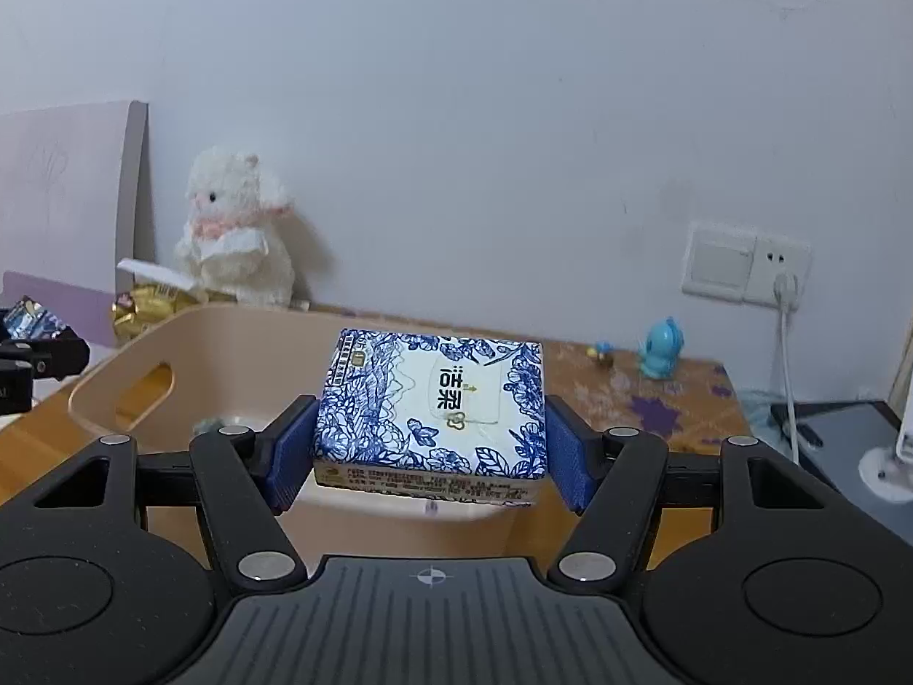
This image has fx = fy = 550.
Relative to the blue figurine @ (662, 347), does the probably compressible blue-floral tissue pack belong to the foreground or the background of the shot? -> the foreground
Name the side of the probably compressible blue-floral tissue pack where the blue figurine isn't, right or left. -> left
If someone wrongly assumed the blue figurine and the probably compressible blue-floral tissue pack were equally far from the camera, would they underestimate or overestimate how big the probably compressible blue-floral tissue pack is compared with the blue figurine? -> overestimate
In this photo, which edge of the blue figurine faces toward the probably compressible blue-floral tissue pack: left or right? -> left
